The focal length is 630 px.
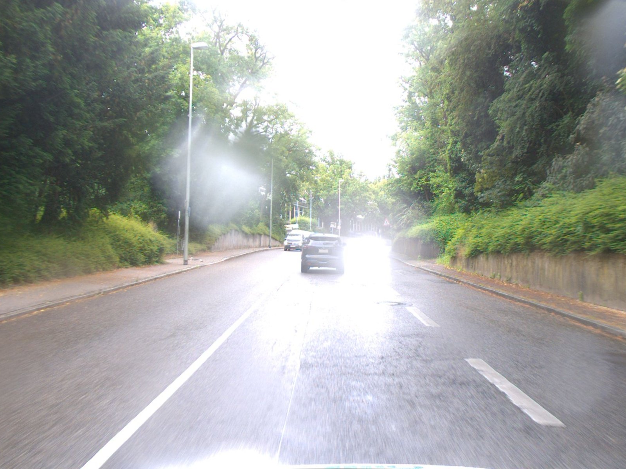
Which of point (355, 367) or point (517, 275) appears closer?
point (355, 367)

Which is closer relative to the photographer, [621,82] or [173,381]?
[173,381]

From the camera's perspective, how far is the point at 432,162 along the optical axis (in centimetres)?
4725

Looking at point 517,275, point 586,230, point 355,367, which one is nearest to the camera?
point 355,367

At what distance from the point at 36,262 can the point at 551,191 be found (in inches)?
607

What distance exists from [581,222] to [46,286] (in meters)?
14.0

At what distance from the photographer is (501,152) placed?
79.5ft

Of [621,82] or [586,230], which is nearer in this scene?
[621,82]

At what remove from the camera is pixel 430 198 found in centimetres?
4914

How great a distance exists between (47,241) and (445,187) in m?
29.6

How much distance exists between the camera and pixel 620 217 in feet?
42.4

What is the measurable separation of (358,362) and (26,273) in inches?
500

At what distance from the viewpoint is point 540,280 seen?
18.3 meters

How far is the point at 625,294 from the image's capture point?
43.0ft

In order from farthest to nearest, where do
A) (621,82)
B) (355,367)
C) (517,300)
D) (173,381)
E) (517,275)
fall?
(517,275)
(517,300)
(621,82)
(355,367)
(173,381)

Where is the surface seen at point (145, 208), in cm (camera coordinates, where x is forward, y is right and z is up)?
(4046, -1055, 155)

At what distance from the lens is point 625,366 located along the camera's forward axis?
793 cm

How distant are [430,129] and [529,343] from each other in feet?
133

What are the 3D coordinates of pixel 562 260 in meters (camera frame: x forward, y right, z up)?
(16.76, 6.71, -0.68)

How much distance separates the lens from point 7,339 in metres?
9.91

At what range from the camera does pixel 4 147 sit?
1542cm

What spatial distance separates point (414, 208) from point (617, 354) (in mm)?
41880

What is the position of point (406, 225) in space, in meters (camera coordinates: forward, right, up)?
(48.50, 7.22, 0.67)
